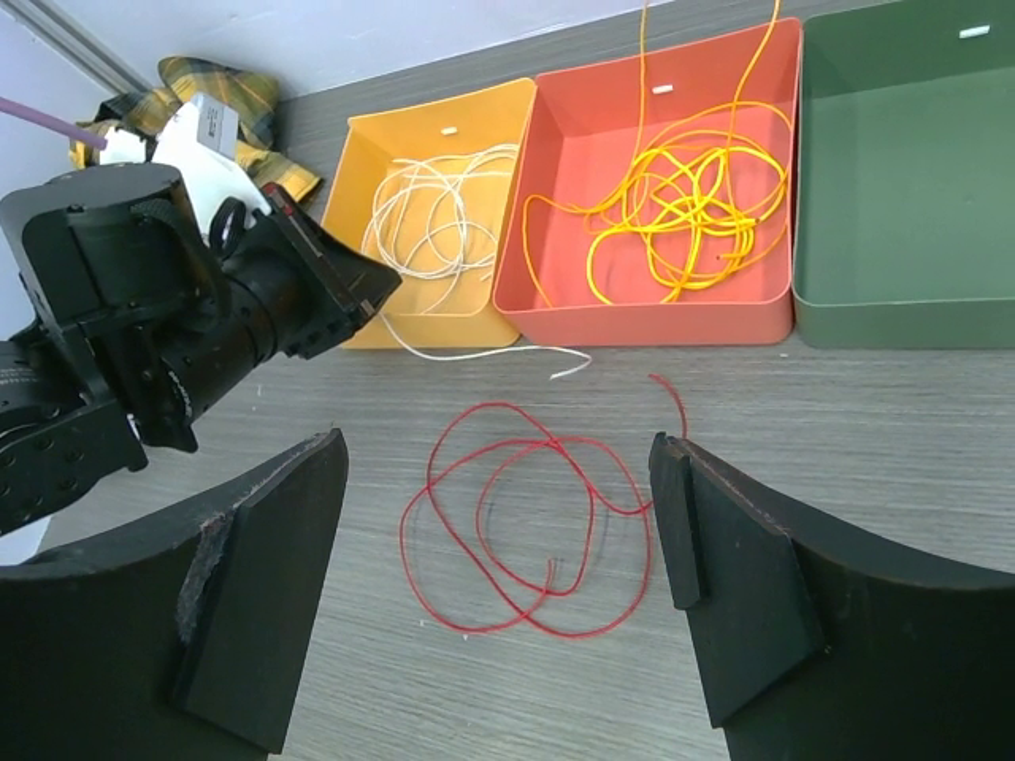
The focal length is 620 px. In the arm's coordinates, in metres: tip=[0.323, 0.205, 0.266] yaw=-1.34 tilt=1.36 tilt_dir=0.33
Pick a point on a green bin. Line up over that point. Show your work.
Green bin: pixel (904, 265)
Going straight down, the gripper lands at: (698, 590)
Error right in the image ≈ 0.145 m
Error up in the image ≈ 0.175 m
Image right, in the arm's axes = (cos(yaw), sin(yaw)) = (cos(-1.34), sin(-1.34)) = (0.229, -0.973)
Image up, in the arm's axes = (-sin(yaw), cos(yaw)) = (0.973, 0.229)
Move = error right × image right + error up × image up = 0.145 × (0.229, -0.973) + 0.175 × (0.973, 0.229) = (0.203, -0.101) m
Target = tip + move = (0.323, 0.205) + (0.203, -0.101) = (0.526, 0.104) m
Distance to move = √(0.203² + (-0.101)²) = 0.227 m
Lined up already (within 0.02 m)? 0.227 ≥ 0.02, so no
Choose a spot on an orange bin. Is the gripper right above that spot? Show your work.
Orange bin: pixel (582, 126)
Going straight down, the gripper lands at: (698, 590)
Error right in the image ≈ -0.038 m
Error up in the image ≈ 0.357 m
Image right, in the arm's axes = (cos(yaw), sin(yaw)) = (cos(-1.34), sin(-1.34)) = (0.229, -0.973)
Image up, in the arm's axes = (-sin(yaw), cos(yaw)) = (0.973, 0.229)
Move = error right × image right + error up × image up = -0.038 × (0.229, -0.973) + 0.357 × (0.973, 0.229) = (0.339, 0.119) m
Target = tip + move = (0.323, 0.205) + (0.339, 0.119) = (0.662, 0.324) m
Distance to move = √(0.339² + 0.119²) = 0.359 m
Lined up (within 0.02 m)? 0.359 ≥ 0.02, so no
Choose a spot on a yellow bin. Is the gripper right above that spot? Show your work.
Yellow bin: pixel (463, 126)
Going straight down, the gripper lands at: (698, 590)
Error right in the image ≈ -0.134 m
Error up in the image ≈ 0.378 m
Image right, in the arm's axes = (cos(yaw), sin(yaw)) = (cos(-1.34), sin(-1.34)) = (0.229, -0.973)
Image up, in the arm's axes = (-sin(yaw), cos(yaw)) = (0.973, 0.229)
Move = error right × image right + error up × image up = -0.134 × (0.229, -0.973) + 0.378 × (0.973, 0.229) = (0.337, 0.217) m
Target = tip + move = (0.323, 0.205) + (0.337, 0.217) = (0.660, 0.422) m
Distance to move = √(0.337² + 0.217²) = 0.401 m
Lined up (within 0.02 m)? 0.401 ≥ 0.02, so no
